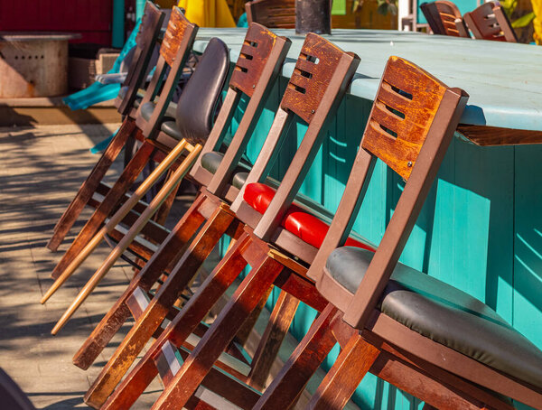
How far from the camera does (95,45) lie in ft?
34.9

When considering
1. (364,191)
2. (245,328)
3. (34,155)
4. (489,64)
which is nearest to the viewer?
(364,191)

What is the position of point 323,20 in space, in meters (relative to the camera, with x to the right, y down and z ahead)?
(0.25, -0.87, 3.79)

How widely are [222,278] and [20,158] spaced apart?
18.0 feet

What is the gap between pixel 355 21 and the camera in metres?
9.73

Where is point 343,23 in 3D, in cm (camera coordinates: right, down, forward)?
(88, -219, 970)

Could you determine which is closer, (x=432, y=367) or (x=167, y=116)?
(x=432, y=367)

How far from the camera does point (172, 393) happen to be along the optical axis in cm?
195

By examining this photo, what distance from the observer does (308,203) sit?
2111 mm

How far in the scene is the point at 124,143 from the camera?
388 cm

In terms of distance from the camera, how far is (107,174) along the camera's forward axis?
21.5 feet

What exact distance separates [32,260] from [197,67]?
6.99 ft

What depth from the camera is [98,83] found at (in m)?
6.06

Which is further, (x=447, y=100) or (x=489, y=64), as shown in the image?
(x=489, y=64)

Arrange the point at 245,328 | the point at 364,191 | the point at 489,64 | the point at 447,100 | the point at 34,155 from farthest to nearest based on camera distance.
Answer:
the point at 34,155, the point at 245,328, the point at 489,64, the point at 364,191, the point at 447,100

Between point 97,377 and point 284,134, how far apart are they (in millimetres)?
1334

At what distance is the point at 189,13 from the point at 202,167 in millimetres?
4223

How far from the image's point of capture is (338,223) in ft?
5.19

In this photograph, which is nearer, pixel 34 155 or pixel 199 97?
pixel 199 97

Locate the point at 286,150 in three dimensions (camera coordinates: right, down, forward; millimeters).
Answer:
(64, -222, 3258)

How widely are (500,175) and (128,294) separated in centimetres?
148

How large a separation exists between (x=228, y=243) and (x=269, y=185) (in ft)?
6.47

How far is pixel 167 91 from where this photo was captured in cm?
307
